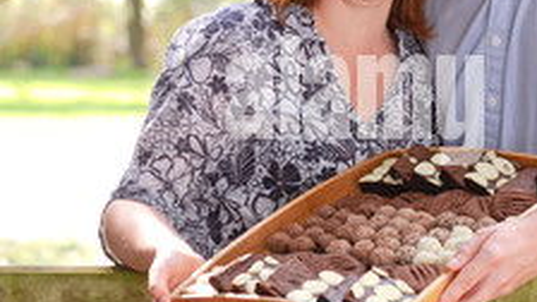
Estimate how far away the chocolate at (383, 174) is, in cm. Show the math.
Opposite edges: (359, 181), (403, 181)
Real size ≈ 7.7 cm
Apparent size = 403 - 359 = 44 px
Focal length ≈ 1520 px
Distance = focal length * real size / apparent size = 1520 * 7.7 / 44 = 266.0 cm
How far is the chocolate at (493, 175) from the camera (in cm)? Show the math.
Opposite edges: (464, 173), (516, 173)
Real size ≈ 8.9 cm
Apparent size = 516 - 464 = 52 px
Distance = focal length * real size / apparent size = 1520 * 8.9 / 52 = 260.2 cm
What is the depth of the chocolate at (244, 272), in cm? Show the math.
Opposite edges: (210, 275), (274, 275)
Real size ≈ 9.5 cm
Apparent size = 274 - 210 = 64 px
Distance = focal length * real size / apparent size = 1520 * 9.5 / 64 = 225.6 cm
